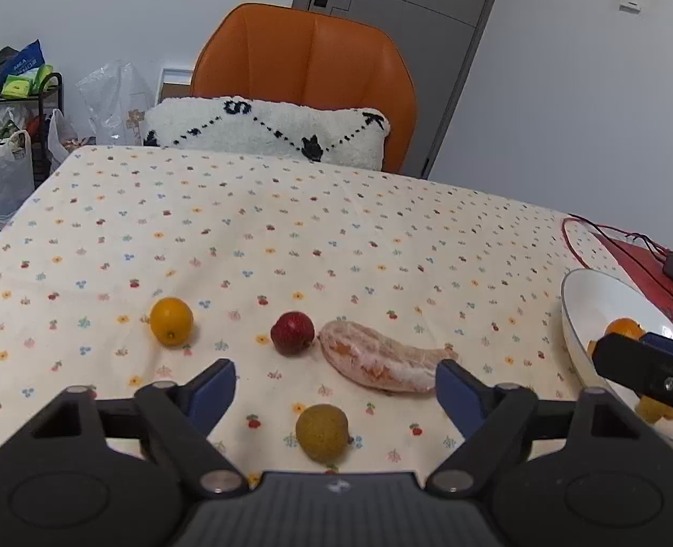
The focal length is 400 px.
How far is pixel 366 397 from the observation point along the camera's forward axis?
21.4 cm

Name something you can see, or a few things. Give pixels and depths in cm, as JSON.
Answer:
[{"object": "white cushion", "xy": [263, 127], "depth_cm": 66.0}, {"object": "orange chair", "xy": [306, 76], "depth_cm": 77.9}, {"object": "yellow-green fruit", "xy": [322, 432], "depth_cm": 17.1}, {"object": "red fruit", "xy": [292, 333], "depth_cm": 21.6}]

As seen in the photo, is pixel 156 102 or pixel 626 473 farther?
pixel 156 102

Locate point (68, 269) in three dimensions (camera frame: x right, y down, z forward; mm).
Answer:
(-181, -2, 223)

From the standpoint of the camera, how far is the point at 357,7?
1.418 metres

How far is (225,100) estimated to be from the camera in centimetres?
63.8

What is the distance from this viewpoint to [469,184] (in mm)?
1683

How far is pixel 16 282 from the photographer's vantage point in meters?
0.199

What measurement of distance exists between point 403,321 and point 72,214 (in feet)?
0.895

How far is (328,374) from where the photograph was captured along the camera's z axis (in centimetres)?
22.0

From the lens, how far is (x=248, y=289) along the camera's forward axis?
0.257 m

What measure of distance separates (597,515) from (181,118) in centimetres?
70.1

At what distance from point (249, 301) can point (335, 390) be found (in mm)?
81

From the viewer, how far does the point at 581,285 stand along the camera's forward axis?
0.321 metres

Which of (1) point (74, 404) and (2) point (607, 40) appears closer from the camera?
(1) point (74, 404)

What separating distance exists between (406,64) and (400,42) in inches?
4.42

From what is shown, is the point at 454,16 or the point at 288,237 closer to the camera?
the point at 288,237

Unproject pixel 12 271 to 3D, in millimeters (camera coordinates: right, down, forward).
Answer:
(-223, -1, 204)
